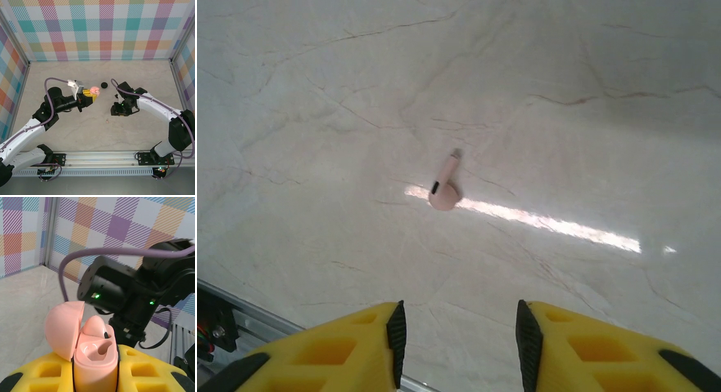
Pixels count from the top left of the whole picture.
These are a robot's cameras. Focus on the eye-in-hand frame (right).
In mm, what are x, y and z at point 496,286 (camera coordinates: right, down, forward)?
(26, 56, 200)

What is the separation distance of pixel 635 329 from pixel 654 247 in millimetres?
51

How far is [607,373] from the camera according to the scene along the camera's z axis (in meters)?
0.056

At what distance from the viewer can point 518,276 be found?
191 mm

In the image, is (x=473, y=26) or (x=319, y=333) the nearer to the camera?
(x=319, y=333)

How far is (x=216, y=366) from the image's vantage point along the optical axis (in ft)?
1.358

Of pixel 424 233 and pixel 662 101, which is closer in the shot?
pixel 662 101

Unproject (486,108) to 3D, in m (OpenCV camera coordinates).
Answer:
(0.016, -0.045, 0.163)

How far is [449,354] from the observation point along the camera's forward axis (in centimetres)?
23.8

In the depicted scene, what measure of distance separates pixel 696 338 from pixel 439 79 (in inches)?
7.37

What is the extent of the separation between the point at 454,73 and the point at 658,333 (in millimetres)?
173

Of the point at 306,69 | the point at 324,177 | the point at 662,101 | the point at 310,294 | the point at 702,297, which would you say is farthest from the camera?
the point at 310,294

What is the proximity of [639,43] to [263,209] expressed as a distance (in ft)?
0.917

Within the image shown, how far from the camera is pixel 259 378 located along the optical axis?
0.055 meters

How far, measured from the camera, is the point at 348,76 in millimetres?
187

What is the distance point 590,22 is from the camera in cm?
13.3

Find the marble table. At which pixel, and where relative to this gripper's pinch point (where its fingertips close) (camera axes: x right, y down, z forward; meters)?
(590, 122), offset (0.060, -0.069, 0.054)

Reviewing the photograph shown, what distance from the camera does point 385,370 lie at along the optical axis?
7.2 cm
